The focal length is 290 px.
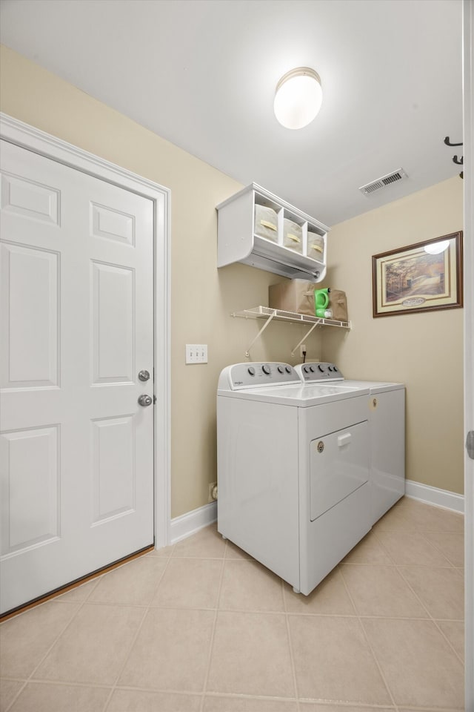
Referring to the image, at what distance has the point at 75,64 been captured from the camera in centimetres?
131

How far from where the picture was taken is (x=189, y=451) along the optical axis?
1.83m

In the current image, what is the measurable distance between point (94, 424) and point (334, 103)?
2.08m

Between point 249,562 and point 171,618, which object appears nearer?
point 171,618

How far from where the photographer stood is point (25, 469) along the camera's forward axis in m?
1.27

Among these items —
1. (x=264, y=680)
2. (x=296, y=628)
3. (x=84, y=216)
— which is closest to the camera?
(x=264, y=680)

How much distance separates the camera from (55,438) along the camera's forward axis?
135 cm

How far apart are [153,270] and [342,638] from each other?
1.93m

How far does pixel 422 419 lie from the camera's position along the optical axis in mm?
2238

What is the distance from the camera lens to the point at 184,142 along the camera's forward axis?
1773mm

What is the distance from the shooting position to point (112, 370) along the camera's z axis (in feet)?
4.99

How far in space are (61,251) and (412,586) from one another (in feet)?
7.65

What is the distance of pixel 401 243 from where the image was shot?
92.6 inches

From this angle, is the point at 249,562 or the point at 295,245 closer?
the point at 249,562

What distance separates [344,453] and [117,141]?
2.07 m

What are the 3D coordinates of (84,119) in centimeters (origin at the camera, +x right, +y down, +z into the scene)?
(-77, -119, 144)

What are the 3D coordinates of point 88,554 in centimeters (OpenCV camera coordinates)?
(-74, 99, 143)

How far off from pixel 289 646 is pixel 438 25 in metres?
2.50

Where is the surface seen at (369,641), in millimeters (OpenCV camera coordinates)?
(518, 1109, 1114)

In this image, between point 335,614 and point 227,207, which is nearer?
point 335,614

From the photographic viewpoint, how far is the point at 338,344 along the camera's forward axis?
280 cm

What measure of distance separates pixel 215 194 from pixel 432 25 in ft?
4.23

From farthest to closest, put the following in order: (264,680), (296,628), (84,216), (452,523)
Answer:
(452,523) → (84,216) → (296,628) → (264,680)
